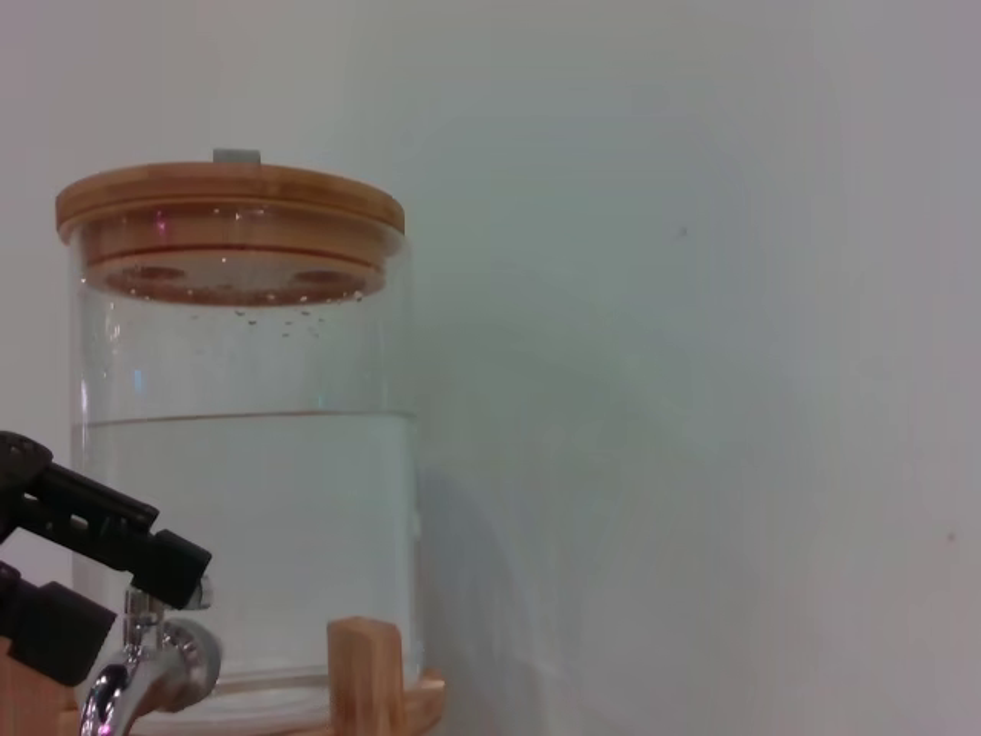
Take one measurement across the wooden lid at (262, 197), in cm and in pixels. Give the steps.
Real size ≈ 13.6 cm
Edge pixels: (55, 204), (388, 194)
Apparent size = sqrt((388 - 55)^2 + (204 - 194)^2) = 333 px
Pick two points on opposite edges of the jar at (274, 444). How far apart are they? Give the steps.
Real size ≈ 14.0 cm
Edge pixels: (73, 456), (412, 436)
Apparent size = sqrt((412 - 73)^2 + (456 - 436)^2) = 340 px
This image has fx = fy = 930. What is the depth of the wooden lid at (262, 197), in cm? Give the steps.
Depth = focal length * real size / apparent size = 930 * 13.6 / 333 = 38.0 cm
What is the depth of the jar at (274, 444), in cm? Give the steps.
Depth = focal length * real size / apparent size = 930 * 14.0 / 340 = 38.3 cm
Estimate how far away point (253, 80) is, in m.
0.627
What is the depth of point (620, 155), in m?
0.483
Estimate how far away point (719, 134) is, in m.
0.456
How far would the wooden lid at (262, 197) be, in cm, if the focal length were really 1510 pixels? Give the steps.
Depth = focal length * real size / apparent size = 1510 * 13.6 / 333 = 61.7 cm
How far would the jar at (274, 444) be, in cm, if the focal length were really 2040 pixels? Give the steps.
Depth = focal length * real size / apparent size = 2040 * 14.0 / 340 = 84.0 cm
